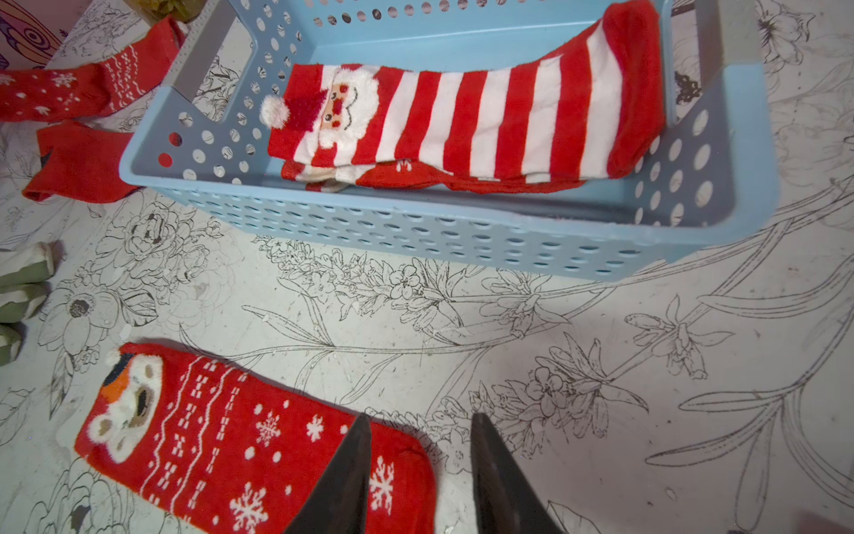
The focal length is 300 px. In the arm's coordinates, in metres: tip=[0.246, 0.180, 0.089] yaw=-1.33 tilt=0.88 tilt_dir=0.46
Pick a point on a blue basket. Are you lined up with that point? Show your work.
Blue basket: at (698, 197)
Going straight down, the gripper lands at: (456, 417)
Offset right in the image ≈ 0.102 m
Offset up in the image ≈ 0.076 m
Image right, in the arm's axes = (cos(yaw), sin(yaw)) = (cos(-1.33), sin(-1.33)) = (0.238, -0.971)
Image up, in the arm's axes = (-sin(yaw), cos(yaw)) = (0.971, 0.238)
Move = offset right × image right + offset up × image up = 0.102 × (0.238, -0.971) + 0.076 × (0.971, 0.238) = (0.098, -0.081) m
Target = tip + move = (0.246, 0.180) + (0.098, -0.081) = (0.344, 0.099) m
Length of the move = √(0.098² + (-0.081)²) = 0.127 m
Lined up (within 0.02 m)? 0.127 ≥ 0.02, so no
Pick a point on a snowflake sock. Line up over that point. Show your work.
Snowflake sock: at (223, 447)
Going straight down, the gripper lands at: (456, 417)
Offset right in the image ≈ -0.143 m
Offset up in the image ≈ -0.019 m
Image right, in the arm's axes = (cos(yaw), sin(yaw)) = (cos(-1.33), sin(-1.33)) = (0.238, -0.971)
Image up, in the arm's axes = (-sin(yaw), cos(yaw)) = (0.971, 0.238)
Move = offset right × image right + offset up × image up = -0.143 × (0.238, -0.971) + (-0.019) × (0.971, 0.238) = (-0.052, 0.134) m
Target = tip + move = (0.246, 0.180) + (-0.052, 0.134) = (0.194, 0.314) m
Length of the move = √((-0.052)² + 0.134²) = 0.144 m
Already lined up (within 0.02 m)? 0.144 ≥ 0.02, so no
